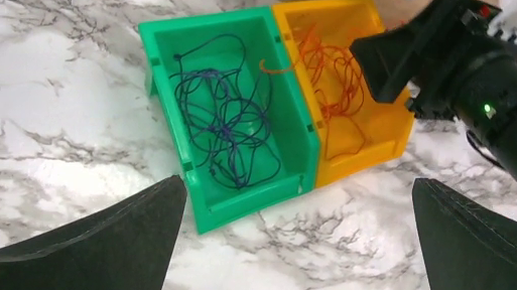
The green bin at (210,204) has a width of 12.1 centimeters.
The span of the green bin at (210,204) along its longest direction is 18.0 centimeters.
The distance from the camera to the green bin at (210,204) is 34.6 centimeters.
